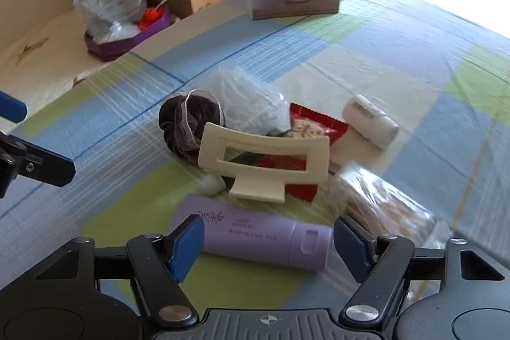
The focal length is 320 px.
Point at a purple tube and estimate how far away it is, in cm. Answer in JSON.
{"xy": [242, 233], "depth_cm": 18.8}
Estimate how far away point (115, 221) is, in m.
0.212
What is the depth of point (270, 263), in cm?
18.4
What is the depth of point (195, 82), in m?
0.324
